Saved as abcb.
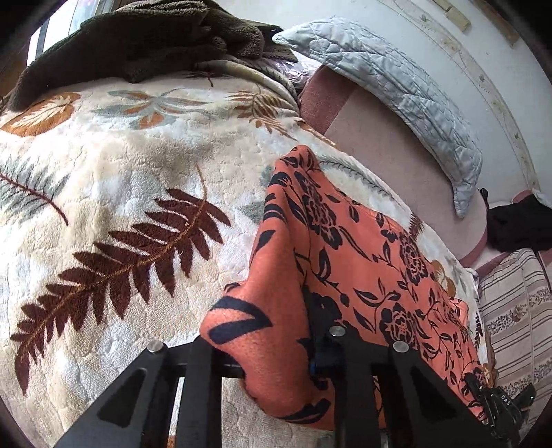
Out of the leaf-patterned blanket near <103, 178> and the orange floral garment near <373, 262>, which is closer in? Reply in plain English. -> The leaf-patterned blanket.
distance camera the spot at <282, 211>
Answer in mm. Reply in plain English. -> Approximately 134 mm.
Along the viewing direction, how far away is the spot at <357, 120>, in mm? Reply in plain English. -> That's 403 mm.
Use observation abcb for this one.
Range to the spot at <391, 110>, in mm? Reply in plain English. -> Approximately 361 mm.
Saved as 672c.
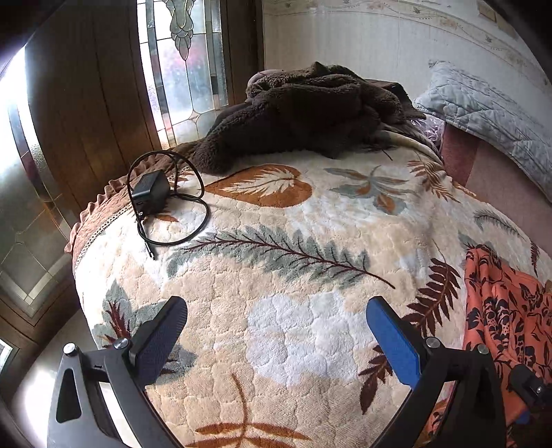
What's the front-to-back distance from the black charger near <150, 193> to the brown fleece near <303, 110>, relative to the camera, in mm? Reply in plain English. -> Approximately 97 mm.
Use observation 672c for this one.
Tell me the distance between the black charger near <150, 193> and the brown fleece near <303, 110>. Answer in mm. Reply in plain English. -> approx 299 mm
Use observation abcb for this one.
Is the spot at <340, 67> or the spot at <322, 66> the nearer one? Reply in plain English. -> Should be the spot at <340, 67>.
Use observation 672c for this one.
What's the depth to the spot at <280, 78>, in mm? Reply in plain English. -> Its depth is about 402 mm.
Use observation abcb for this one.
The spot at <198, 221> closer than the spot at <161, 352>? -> no
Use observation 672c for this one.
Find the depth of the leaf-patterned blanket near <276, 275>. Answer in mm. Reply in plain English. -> About 209 mm from the camera.
